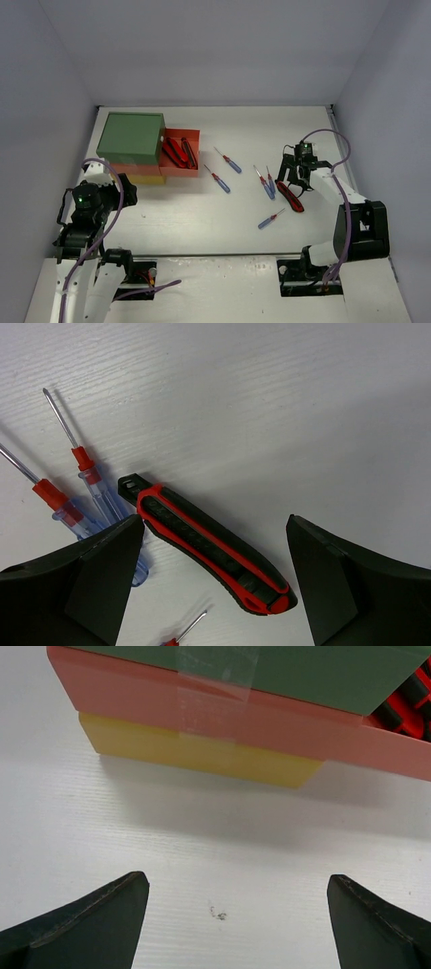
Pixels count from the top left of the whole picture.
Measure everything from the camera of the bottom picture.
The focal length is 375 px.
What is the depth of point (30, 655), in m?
0.35
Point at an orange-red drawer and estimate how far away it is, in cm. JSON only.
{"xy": [236, 723], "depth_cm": 26.2}
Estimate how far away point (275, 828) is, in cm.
36.6
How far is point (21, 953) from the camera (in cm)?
7.0
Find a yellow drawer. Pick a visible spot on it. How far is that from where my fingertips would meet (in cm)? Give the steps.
Where the fingertips would meet: at (237, 881), depth ≈ 14.9 cm
Yellow drawer: at (198, 756), depth ≈ 32.6 cm
Ahead = object depth - fingertip depth = 32.6 - 14.9 = 17.7 cm
Right of the fingertips ≈ -4.1 cm
Down from the fingertips ≈ -8.8 cm
Straight-line distance = √(ahead² + right² + down²) = √(17.7² + (-4.1)² + (-8.8)²) = 20.2 cm
